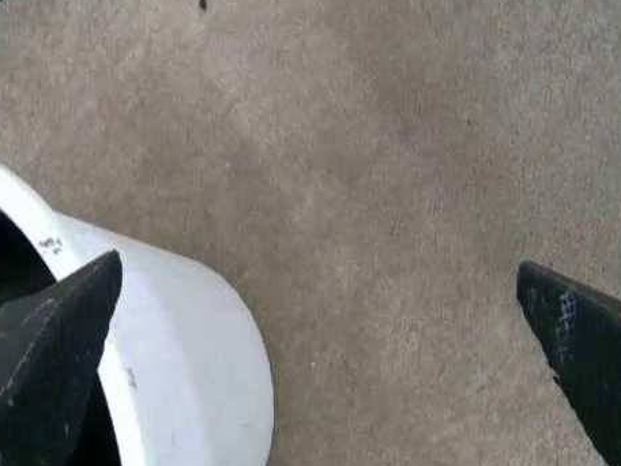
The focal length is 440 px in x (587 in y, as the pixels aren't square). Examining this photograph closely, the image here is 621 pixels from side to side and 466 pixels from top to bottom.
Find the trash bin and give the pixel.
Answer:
(195,364)

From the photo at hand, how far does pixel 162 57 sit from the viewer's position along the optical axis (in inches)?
17.79

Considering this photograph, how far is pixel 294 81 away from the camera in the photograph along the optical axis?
42.8 cm

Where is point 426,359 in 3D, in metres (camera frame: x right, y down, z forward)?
(0.099, 0.081, 0.388)

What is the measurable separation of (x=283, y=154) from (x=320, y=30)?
0.09m

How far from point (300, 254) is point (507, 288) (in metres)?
0.18

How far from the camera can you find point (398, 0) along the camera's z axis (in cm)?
41.8

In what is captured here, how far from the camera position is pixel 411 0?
41.5cm

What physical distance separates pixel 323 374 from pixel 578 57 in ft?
0.96

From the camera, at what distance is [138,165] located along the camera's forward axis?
0.45 m

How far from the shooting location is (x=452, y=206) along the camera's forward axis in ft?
1.30

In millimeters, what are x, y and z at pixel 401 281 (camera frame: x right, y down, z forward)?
(79, 32, 397)

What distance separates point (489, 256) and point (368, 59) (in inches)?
6.67

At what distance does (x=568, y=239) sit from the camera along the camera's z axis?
37.8 centimetres

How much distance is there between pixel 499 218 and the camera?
389mm

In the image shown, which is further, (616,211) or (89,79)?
(89,79)
